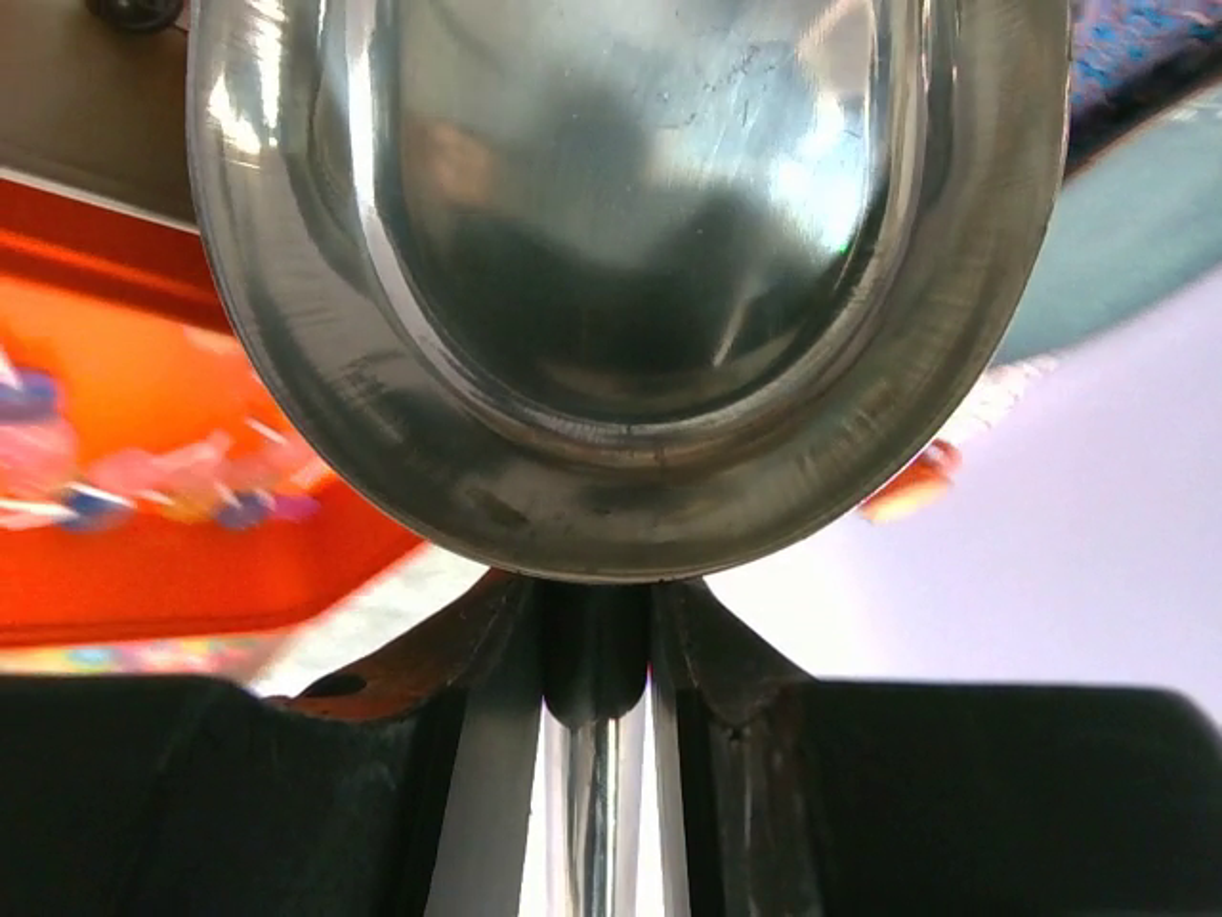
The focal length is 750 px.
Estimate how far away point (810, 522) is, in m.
0.110
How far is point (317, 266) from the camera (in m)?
0.116
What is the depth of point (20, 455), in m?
0.240
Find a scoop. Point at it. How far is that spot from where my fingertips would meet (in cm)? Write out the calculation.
Where the fingertips would meet: at (598, 548), depth ≈ 14.9 cm
Scoop: at (629, 249), depth ≈ 12.6 cm
Forward = object depth - fingertip depth = 12.6 - 14.9 = -2.3 cm
Right of the fingertips ≈ 0.6 cm
Down from the fingertips ≈ -5.3 cm
Straight-line distance = sqrt(forward^2 + right^2 + down^2) = sqrt((-2.3)^2 + 0.6^2 + (-5.3)^2) = 5.8 cm
